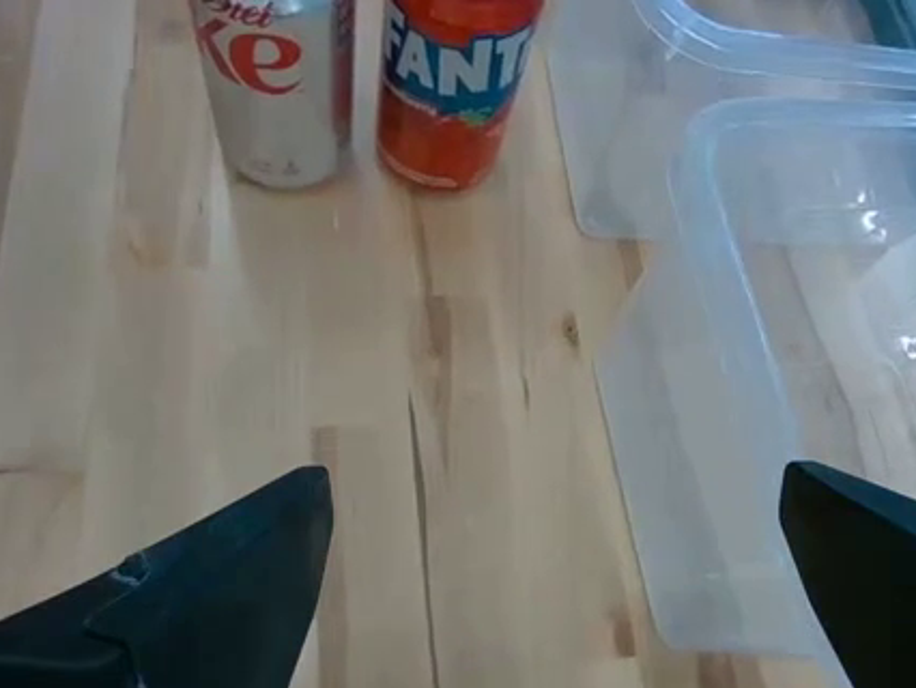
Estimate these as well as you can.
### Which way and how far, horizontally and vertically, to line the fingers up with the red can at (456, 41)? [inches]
1.2 in left / 3.4 in up

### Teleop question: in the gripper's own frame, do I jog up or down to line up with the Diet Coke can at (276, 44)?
up

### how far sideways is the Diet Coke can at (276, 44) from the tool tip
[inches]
3.9 in left

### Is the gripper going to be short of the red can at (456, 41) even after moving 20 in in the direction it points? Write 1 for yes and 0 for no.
0

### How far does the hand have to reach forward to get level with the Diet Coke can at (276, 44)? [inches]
7.8 in

